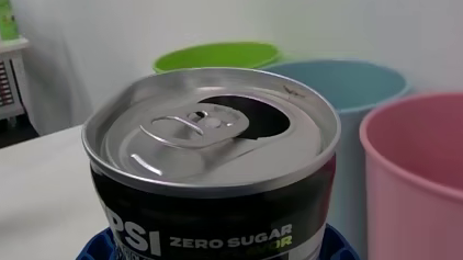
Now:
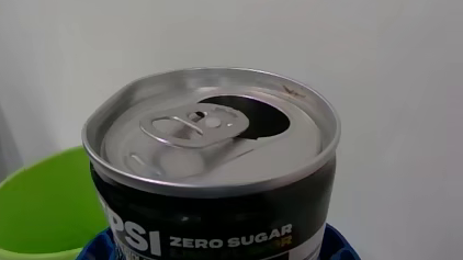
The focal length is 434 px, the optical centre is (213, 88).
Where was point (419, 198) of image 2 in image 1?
[436, 11]
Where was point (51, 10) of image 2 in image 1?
out of view
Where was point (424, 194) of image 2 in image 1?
[438, 8]
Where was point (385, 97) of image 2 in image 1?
out of view
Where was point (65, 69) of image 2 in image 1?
[170, 14]
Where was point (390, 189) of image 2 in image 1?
[420, 12]
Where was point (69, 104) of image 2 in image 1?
[169, 44]
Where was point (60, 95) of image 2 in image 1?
[160, 39]
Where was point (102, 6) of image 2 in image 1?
out of view
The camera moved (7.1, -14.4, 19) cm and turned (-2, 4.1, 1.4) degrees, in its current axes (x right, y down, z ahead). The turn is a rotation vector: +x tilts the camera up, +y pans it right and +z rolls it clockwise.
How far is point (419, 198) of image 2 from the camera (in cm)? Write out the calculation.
Match in image 1: (436, 11)
Lens distortion: small
Without the rotation = (436, 11) rotated by (2, -4.1, -1.4) degrees = (397, -7)
Disparity in y = -7 − 198 = -205 px
Pixels from centre = -7 − 88 = -95 px
Depth = (focal length × move down − pixels from centre × move ahead) ÷ disparity = (434 × (-14.4) − (-95) × 19) ÷ (-205) = (-6249.6 − (-1805)) ÷ (-205) = -4444.6 ÷ (-205) = 21.7 cm
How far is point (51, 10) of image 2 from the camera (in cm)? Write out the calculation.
Match in image 1: out of view, so can't triangulate
Depth ≈ 60.7 cm
